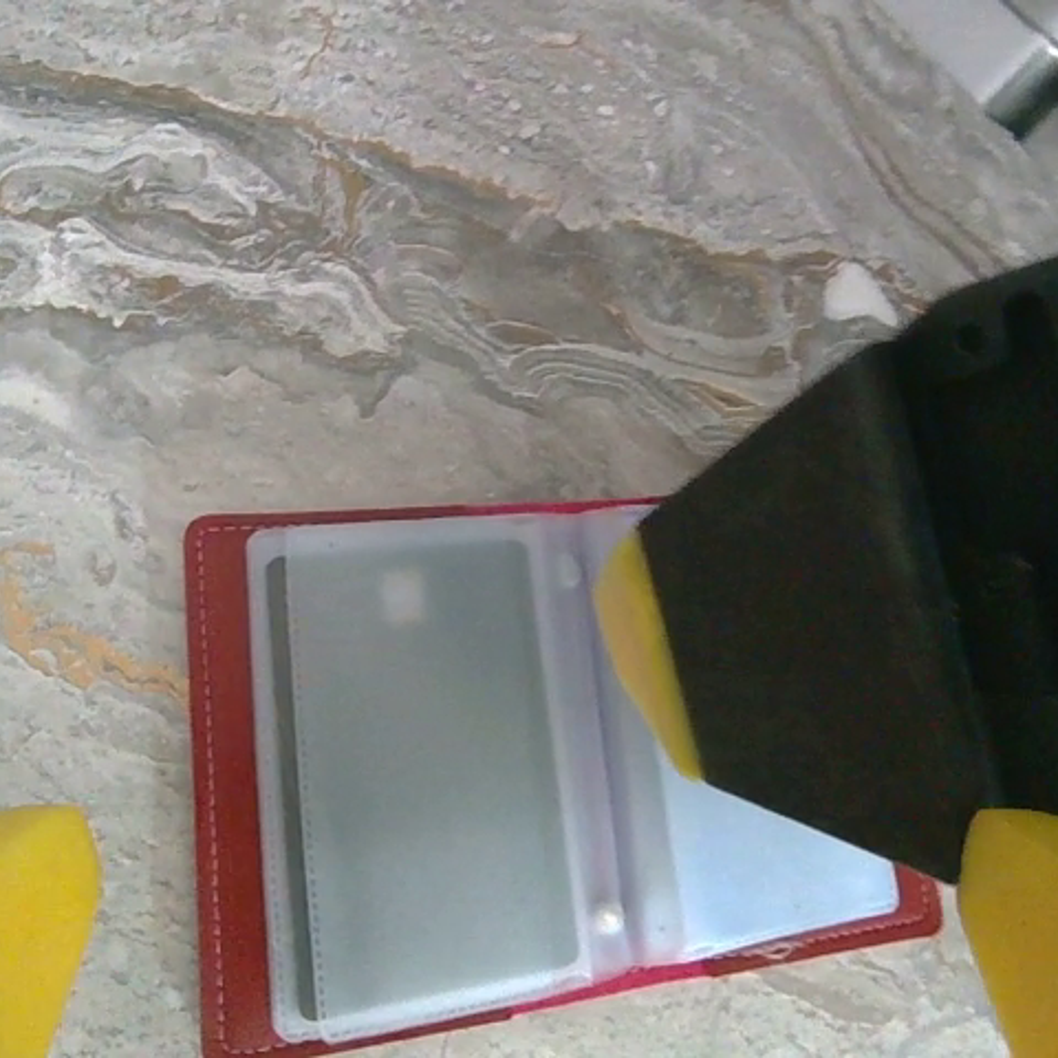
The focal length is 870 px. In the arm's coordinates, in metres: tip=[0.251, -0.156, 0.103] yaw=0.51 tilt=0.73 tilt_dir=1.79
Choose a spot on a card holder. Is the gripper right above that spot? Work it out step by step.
Card holder: pixel (228, 770)
Spot straight below the gripper: (418, 805)
Offset right in the image ≈ -0.038 m
Offset up in the image ≈ 0.008 m
Image right, in the arm's axes = (cos(yaw), sin(yaw)) = (cos(0.51), sin(0.51)) = (0.873, 0.488)
Image up, in the arm's axes = (-sin(yaw), cos(yaw)) = (-0.488, 0.873)
Move = offset right * image right + offset up * image up = -0.038 * (0.873, 0.488) + 0.008 * (-0.488, 0.873) = (-0.037, -0.012) m
Goal = tip + move = (0.251, -0.156) + (-0.037, -0.012) = (0.214, -0.168) m
Length of the move = sqrt((-0.037)^2 + (-0.012)^2) = 0.039 m
Lined up (within 0.02 m)? 0.039 >= 0.02, so no
